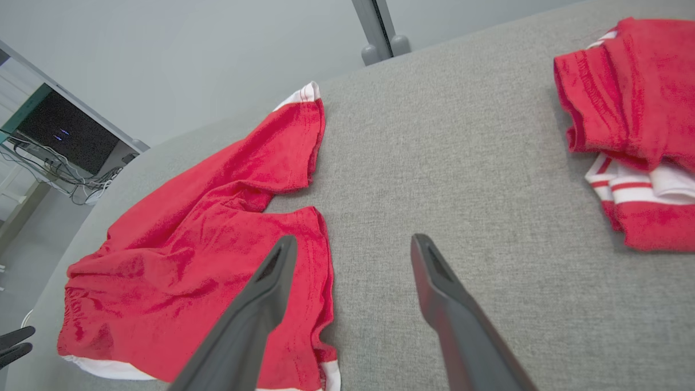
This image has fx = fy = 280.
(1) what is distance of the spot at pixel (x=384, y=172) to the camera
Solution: 9.7 inches
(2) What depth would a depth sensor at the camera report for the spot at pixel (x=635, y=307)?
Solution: 5.1 inches
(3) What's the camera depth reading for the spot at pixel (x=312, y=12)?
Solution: 24.5 inches
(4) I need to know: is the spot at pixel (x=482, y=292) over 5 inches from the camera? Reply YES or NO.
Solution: YES
